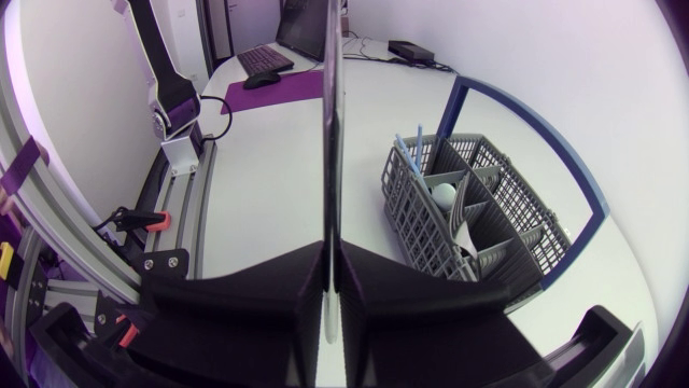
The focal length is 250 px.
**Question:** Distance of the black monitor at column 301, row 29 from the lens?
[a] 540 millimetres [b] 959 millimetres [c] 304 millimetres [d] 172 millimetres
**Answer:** [b]

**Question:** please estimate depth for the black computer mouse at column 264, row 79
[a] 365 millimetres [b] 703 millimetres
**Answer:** [b]

